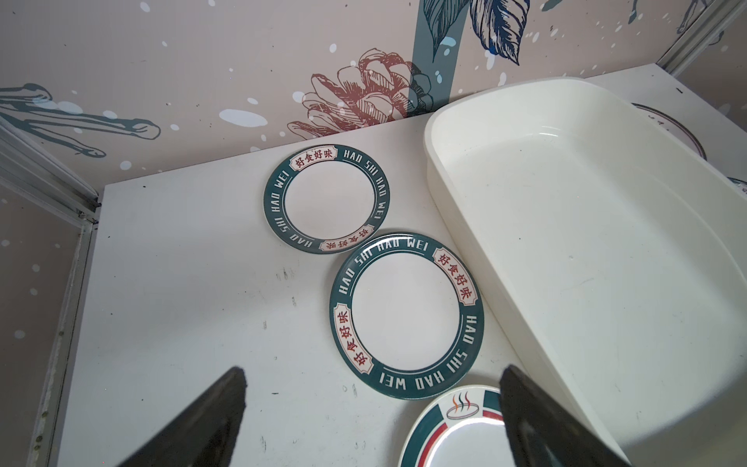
how far left-right is the lettered plate at <405, 300> relative to the hand
Use centimeters. Use signs: + is right. -> 4.2
How much does the wrist need to advance for the fingertips to be even with the lettered plate at <405, 300>? Use centimeters. -> 18.8
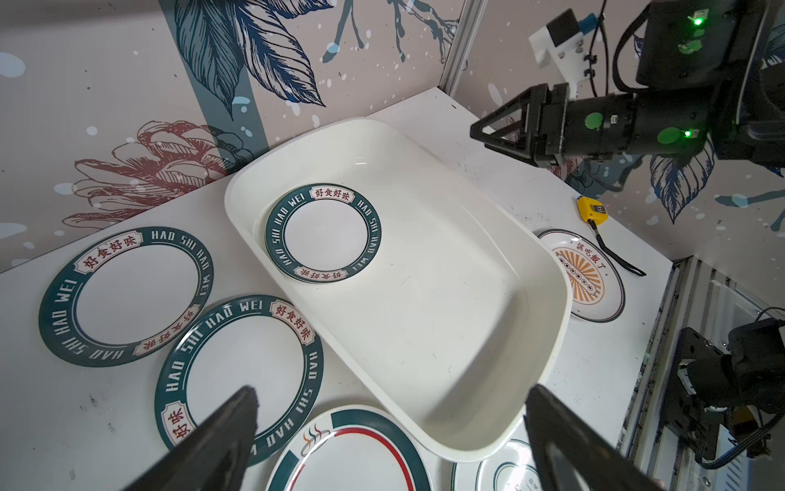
how far left-right is the lettered plate at <252, 343> relative to the hand
Use centimeters. Use signs: + is right. -> -17.9
How much does the wrist need to advance for the fingertips to be even with the lettered plate at <252, 343>? Use centimeters. -> 20.0
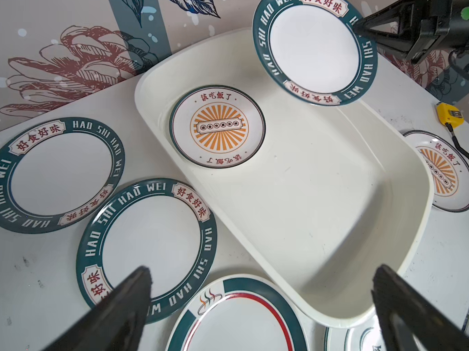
how far left-right is the lettered plate at <153, 228> relative to the hand
Use centimeters. Positive means right. -> -16.2
How much does the wrist need to advance for the fingertips to be even with the lettered plate at <153, 228>? Use centimeters. -> 19.1
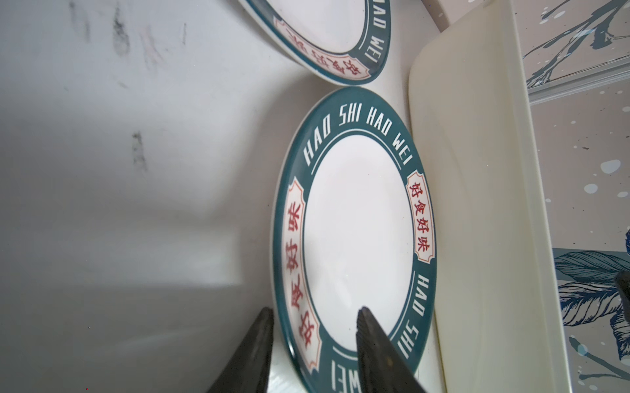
how far left-right is the plate at <353, 228> relative to the hand
Use centimeters. Use signs: + is right. -> 2.6
How much does the wrist need to advance for the fingertips to be even with the plate at <353, 228>? Use centimeters. -> 5.7
